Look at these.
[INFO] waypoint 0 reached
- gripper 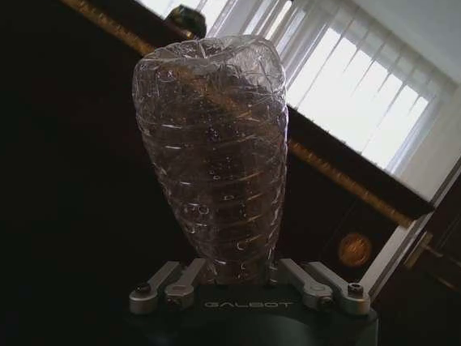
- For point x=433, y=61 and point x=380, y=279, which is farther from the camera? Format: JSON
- {"answer": "point x=433, y=61"}
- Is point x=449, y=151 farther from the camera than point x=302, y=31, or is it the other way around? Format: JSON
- {"answer": "point x=302, y=31"}
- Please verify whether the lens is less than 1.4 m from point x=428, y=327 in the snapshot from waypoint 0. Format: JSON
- {"answer": false}
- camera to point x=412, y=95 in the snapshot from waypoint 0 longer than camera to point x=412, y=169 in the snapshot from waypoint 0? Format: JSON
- {"answer": true}
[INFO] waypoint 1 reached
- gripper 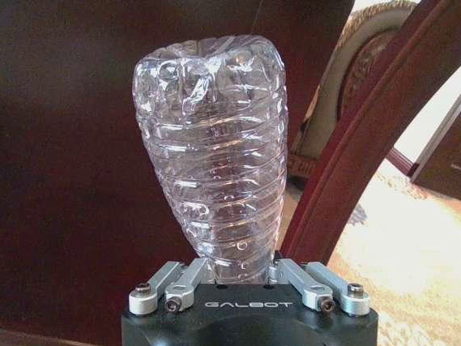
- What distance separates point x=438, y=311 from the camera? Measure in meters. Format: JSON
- {"answer_m": 0.92}
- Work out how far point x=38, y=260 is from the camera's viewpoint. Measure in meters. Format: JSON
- {"answer_m": 0.58}
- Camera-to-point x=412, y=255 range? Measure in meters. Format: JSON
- {"answer_m": 1.16}
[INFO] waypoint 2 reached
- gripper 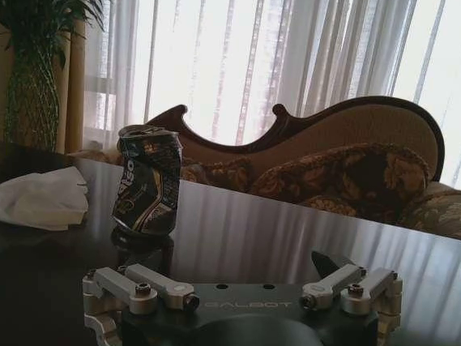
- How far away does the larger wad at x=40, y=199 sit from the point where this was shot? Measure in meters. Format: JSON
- {"answer_m": 0.30}
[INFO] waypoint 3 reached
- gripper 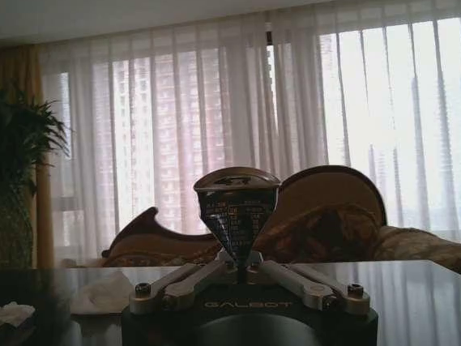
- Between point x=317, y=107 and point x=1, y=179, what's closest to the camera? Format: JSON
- {"answer": "point x=1, y=179"}
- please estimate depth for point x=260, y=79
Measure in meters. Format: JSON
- {"answer_m": 2.54}
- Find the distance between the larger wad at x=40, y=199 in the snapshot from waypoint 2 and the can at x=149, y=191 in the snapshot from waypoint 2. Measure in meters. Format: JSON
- {"answer_m": 0.12}
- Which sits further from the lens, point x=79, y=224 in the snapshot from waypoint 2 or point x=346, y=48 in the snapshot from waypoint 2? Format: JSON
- {"answer": "point x=346, y=48 in the snapshot from waypoint 2"}
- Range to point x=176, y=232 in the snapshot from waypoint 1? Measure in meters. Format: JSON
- {"answer_m": 0.75}
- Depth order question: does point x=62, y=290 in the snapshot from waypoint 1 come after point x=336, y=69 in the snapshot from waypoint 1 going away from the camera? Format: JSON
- {"answer": false}
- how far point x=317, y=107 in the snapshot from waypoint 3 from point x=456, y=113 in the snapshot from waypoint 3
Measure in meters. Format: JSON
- {"answer_m": 0.99}
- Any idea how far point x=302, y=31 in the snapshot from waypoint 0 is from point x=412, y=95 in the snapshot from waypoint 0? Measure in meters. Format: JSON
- {"answer_m": 1.13}
